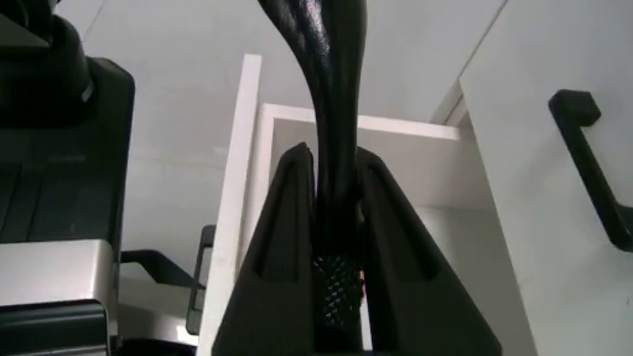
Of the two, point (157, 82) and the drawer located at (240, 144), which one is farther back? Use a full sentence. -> In terms of distance to the camera, between point (157, 82) and the drawer located at (240, 144) the larger belongs to point (157, 82).
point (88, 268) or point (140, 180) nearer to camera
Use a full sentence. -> Looking at point (88, 268) and point (140, 180), what sits nearer the lens is point (88, 268).
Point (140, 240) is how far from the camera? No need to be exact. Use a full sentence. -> The distance from the camera to point (140, 240) is 0.86 metres.
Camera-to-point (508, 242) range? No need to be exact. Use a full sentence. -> In camera coordinates, point (508, 242) has a depth of 0.32 metres.
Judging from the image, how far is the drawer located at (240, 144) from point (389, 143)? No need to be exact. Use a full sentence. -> The estimated distance from point (389, 143) to the drawer located at (240, 144) is 0.18 metres.
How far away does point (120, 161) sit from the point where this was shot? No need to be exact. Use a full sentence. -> The distance between the camera and point (120, 161) comes out to 0.38 metres.
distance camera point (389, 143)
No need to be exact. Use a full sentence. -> From where the picture was taken, point (389, 143) is about 0.44 metres away.
